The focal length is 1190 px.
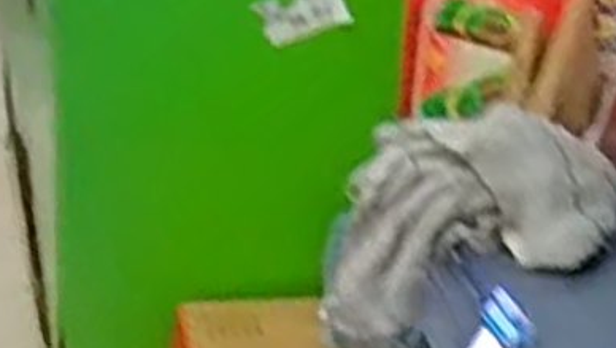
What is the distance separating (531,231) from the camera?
0.646 m

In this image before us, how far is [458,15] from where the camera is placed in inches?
35.75

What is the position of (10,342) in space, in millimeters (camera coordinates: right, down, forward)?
(-334, 189, 1326)

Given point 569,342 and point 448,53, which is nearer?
point 569,342

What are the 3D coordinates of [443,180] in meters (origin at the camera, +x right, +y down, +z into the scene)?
(0.074, 0.003, 0.650)

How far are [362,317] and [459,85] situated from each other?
0.297m

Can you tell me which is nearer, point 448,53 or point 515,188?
point 515,188

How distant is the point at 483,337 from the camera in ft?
2.011

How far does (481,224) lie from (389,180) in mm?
57

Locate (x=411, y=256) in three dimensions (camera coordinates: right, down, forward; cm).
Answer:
(5.8, 4.6, 66.3)

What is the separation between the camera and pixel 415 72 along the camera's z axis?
3.043ft

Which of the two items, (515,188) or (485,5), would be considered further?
(485,5)

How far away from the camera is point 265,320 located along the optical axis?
98.1cm

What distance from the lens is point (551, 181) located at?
64.8 cm

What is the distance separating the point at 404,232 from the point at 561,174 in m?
0.091

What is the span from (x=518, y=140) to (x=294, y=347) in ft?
1.255

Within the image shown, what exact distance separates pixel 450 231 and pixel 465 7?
301mm

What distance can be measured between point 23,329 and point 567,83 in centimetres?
76.4

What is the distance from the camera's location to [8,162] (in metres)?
1.581

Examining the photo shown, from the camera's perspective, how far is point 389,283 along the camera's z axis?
67.6 centimetres

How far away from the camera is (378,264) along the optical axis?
0.682 meters
